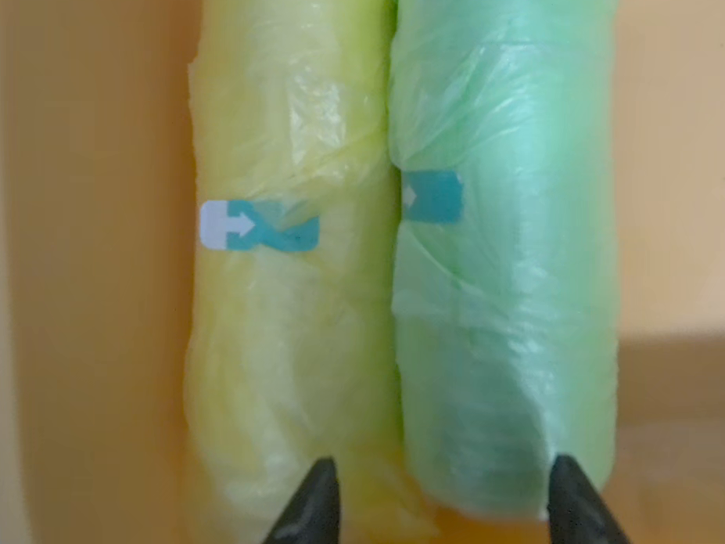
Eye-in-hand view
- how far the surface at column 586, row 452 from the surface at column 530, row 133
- 0.055m
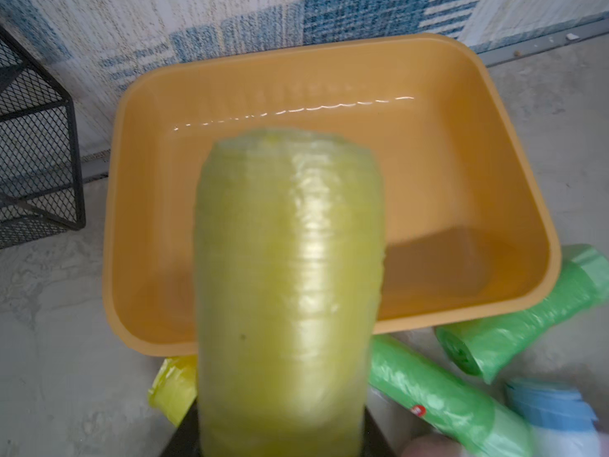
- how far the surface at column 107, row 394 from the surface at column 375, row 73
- 0.392m
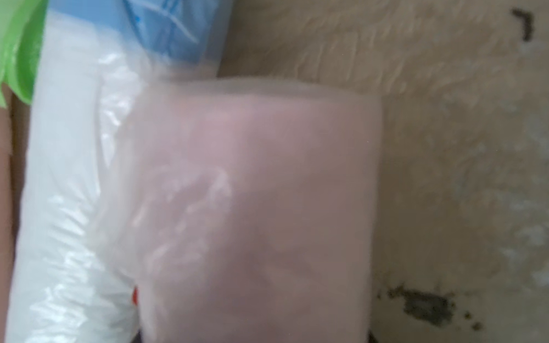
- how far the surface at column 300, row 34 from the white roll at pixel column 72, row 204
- 0.074m
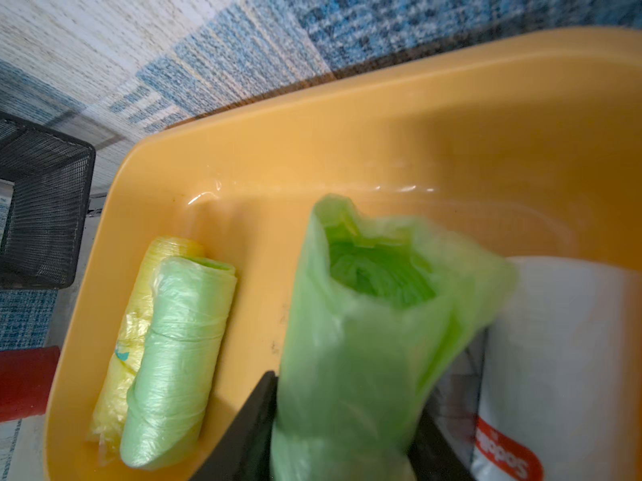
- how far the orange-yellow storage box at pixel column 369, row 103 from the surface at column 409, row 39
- 0.044m
